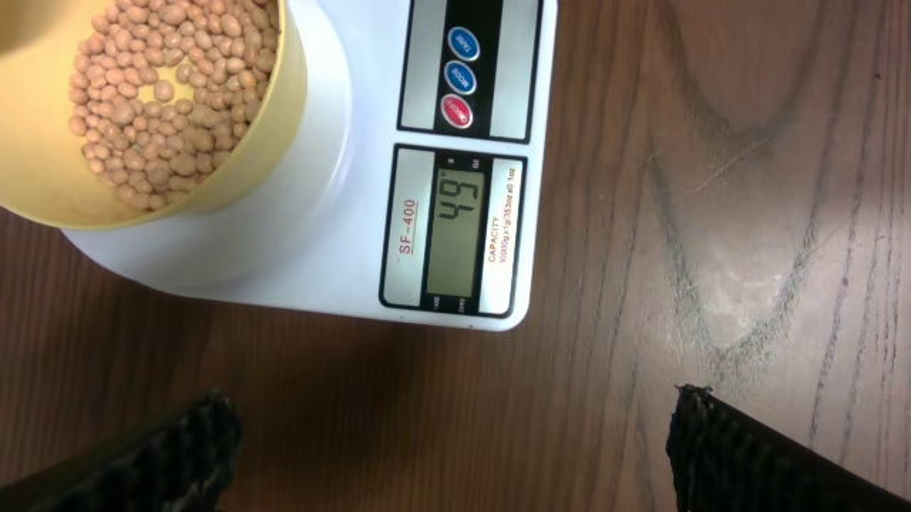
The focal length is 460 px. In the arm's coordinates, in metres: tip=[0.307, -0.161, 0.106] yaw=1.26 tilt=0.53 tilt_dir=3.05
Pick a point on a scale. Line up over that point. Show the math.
Scale: pixel (380, 233)
Where the gripper would land: (488, 347)
Error right in the image: about -0.044 m
Error up in the image: about 0.048 m
Image right, in the arm's axes = (cos(yaw), sin(yaw)) = (cos(1.26), sin(1.26)) = (0.306, 0.952)
Image up, in the arm's axes = (-sin(yaw), cos(yaw)) = (-0.952, 0.306)
Move = error right * image right + error up * image up = -0.044 * (0.306, 0.952) + 0.048 * (-0.952, 0.306) = (-0.059, -0.027) m
New position = tip + move = (0.307, -0.161) + (-0.059, -0.027) = (0.248, -0.188) m
Distance to move = sqrt((-0.059)^2 + (-0.027)^2) = 0.065 m
Lined up already (within 0.02 m)? 0.065 >= 0.02, so no
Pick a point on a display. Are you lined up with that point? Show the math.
Display: pixel (460, 194)
Where the gripper would land: (488, 347)
Error right in the image: about -0.012 m
Error up in the image: about 0.066 m
Image right, in the arm's axes = (cos(yaw), sin(yaw)) = (cos(1.26), sin(1.26)) = (0.306, 0.952)
Image up, in the arm's axes = (-sin(yaw), cos(yaw)) = (-0.952, 0.306)
Move = error right * image right + error up * image up = -0.012 * (0.306, 0.952) + 0.066 * (-0.952, 0.306) = (-0.067, 0.009) m
New position = tip + move = (0.307, -0.161) + (-0.067, 0.009) = (0.240, -0.152) m
Distance to move = sqrt((-0.067)^2 + 0.009^2) = 0.068 m
Lined up (within 0.02 m)? 0.068 >= 0.02, so no
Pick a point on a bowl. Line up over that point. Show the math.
Bowl: pixel (51, 192)
Where the gripper would land: (488, 347)
Error right in the image: about -0.148 m
Error up in the image: about 0.059 m
Image right, in the arm's axes = (cos(yaw), sin(yaw)) = (cos(1.26), sin(1.26)) = (0.306, 0.952)
Image up, in the arm's axes = (-sin(yaw), cos(yaw)) = (-0.952, 0.306)
Move = error right * image right + error up * image up = -0.148 * (0.306, 0.952) + 0.059 * (-0.952, 0.306) = (-0.101, -0.123) m
New position = tip + move = (0.307, -0.161) + (-0.101, -0.123) = (0.206, -0.284) m
Distance to move = sqrt((-0.101)^2 + (-0.123)^2) = 0.159 m
Lined up already (within 0.02 m)? 0.159 >= 0.02, so no
